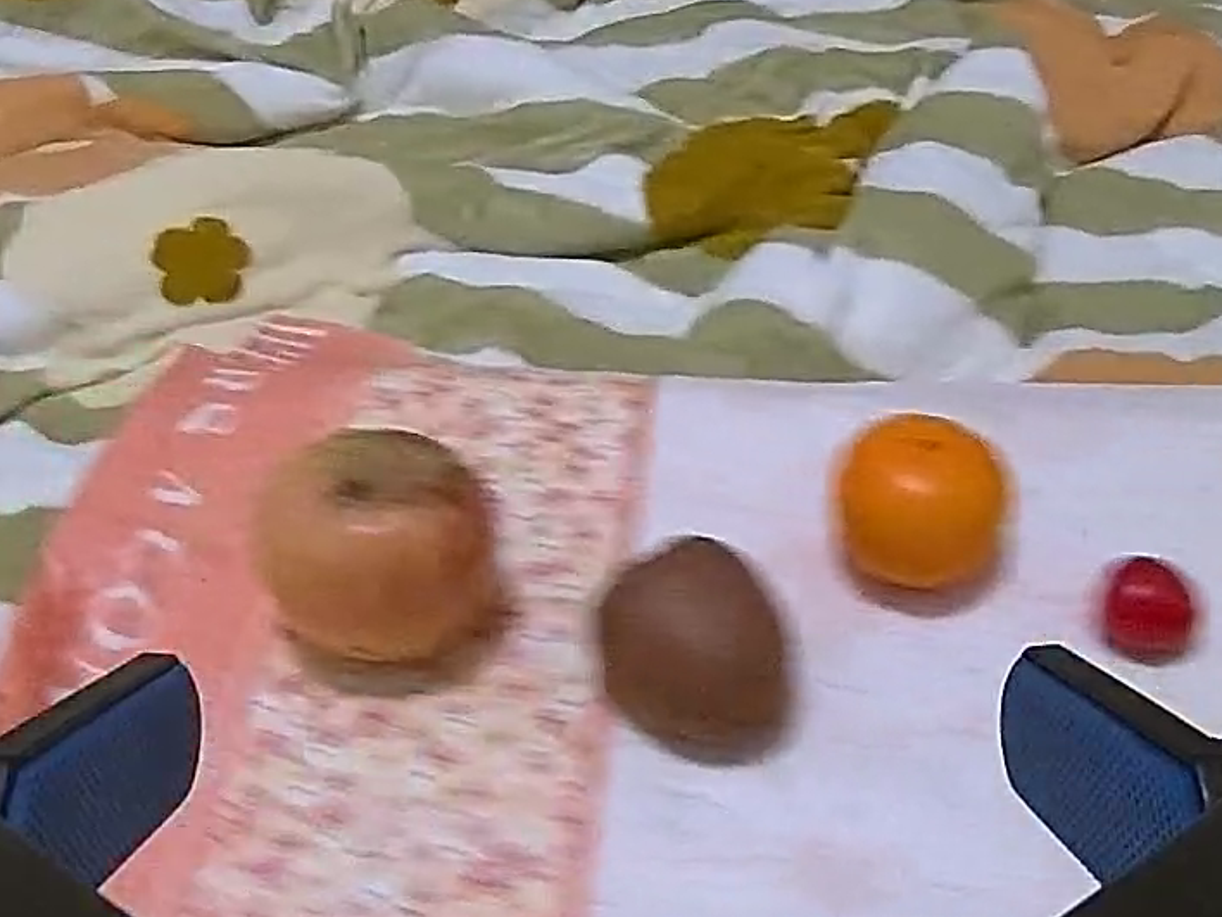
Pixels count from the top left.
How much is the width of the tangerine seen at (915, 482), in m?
0.054 m.
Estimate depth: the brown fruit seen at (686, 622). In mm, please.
353 mm.
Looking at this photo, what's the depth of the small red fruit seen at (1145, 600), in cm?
36.8 cm.
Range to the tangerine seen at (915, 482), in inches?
15.1 in.
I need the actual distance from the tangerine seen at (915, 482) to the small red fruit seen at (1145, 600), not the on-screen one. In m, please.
0.082 m.
